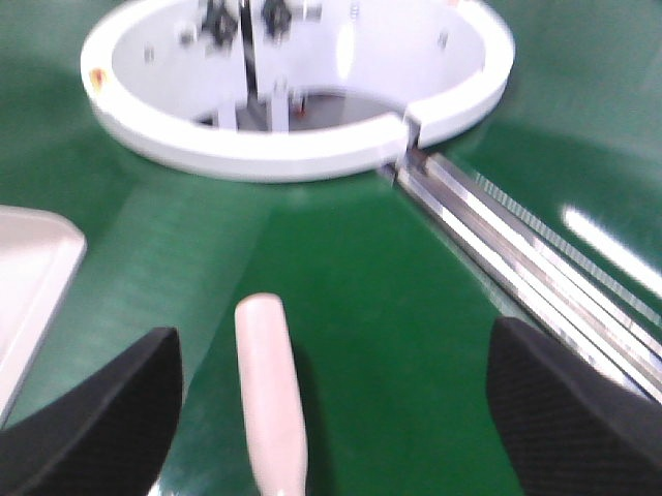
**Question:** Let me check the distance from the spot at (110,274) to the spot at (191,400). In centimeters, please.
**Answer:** 16.4 centimeters

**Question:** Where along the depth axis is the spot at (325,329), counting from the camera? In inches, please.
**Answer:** 17.9 inches

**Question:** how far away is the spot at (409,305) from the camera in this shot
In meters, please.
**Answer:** 0.475 meters

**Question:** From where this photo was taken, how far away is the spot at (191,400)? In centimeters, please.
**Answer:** 40.4 centimeters

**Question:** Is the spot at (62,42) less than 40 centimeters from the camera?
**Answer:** No

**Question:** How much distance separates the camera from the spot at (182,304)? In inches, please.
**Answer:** 18.5 inches

